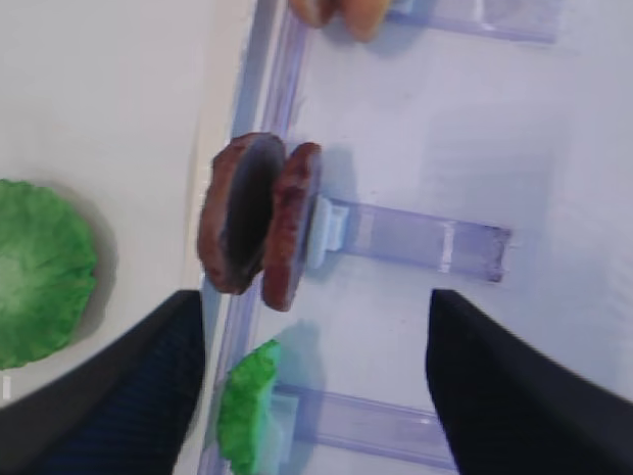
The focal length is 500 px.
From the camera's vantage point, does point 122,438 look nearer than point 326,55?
Yes

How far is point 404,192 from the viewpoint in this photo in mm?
318

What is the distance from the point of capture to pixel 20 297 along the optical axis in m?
0.325

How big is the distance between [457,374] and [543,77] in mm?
262

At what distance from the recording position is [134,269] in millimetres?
336

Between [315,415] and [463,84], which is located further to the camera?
[315,415]

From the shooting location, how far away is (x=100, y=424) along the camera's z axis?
6.9cm

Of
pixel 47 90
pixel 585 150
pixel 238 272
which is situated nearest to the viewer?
pixel 238 272

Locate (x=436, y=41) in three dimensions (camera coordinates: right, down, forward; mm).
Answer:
(74, -122, 307)

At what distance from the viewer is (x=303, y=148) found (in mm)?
253

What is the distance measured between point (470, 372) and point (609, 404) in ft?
0.086

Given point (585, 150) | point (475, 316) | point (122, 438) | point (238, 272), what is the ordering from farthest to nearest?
1. point (585, 150)
2. point (238, 272)
3. point (475, 316)
4. point (122, 438)

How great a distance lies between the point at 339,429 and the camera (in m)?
0.339

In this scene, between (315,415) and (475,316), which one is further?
(315,415)

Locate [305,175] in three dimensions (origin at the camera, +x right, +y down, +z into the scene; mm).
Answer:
(-5, -30, 240)

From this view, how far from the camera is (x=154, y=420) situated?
3.60 inches

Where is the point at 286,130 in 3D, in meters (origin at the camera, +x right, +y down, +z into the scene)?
(-0.020, -0.070, 0.321)

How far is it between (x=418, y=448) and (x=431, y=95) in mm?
229

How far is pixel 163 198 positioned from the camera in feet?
1.087

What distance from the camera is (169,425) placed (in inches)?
3.93

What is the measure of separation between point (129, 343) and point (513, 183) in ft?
0.904

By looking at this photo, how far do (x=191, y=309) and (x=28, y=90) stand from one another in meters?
0.301

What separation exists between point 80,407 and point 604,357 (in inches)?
13.05
